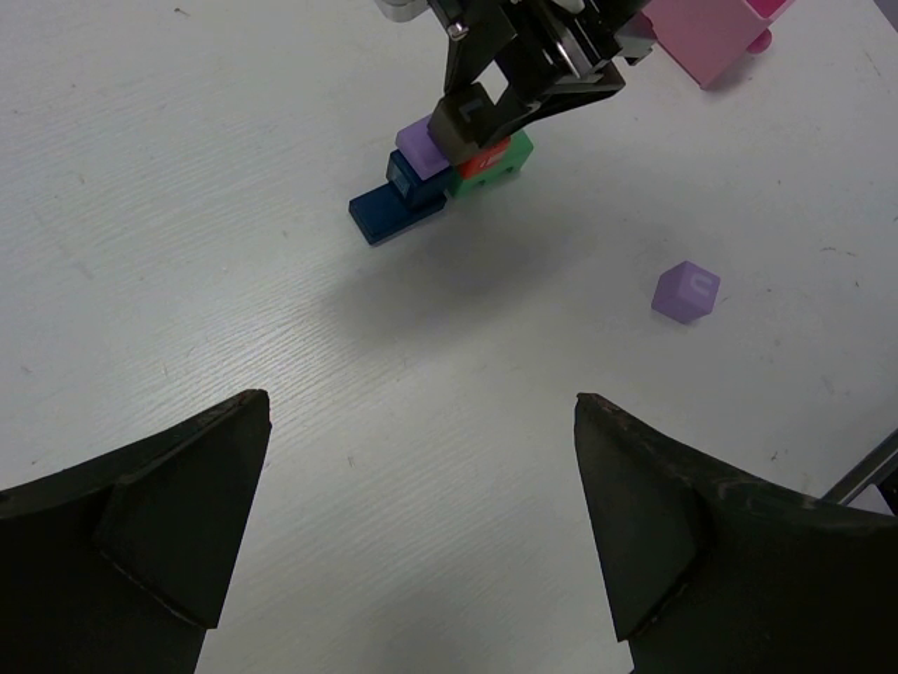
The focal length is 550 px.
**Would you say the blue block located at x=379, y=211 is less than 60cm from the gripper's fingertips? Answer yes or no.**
Yes.

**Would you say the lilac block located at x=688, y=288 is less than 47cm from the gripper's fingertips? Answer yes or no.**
Yes.

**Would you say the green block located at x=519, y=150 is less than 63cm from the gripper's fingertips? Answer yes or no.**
Yes.

